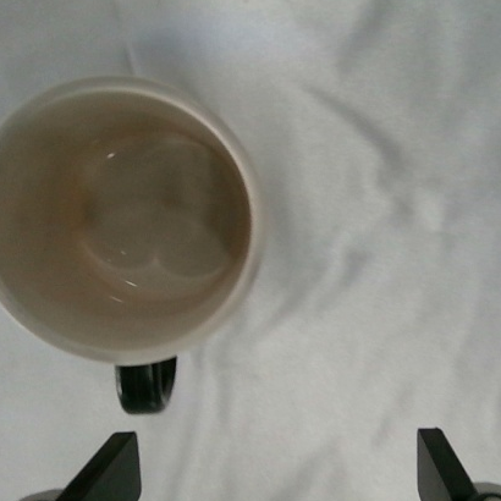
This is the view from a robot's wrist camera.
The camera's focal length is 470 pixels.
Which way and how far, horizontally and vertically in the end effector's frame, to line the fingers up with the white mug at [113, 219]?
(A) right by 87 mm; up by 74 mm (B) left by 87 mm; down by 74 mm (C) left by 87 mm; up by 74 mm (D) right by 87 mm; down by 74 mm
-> C
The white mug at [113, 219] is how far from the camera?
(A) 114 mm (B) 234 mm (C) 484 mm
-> B
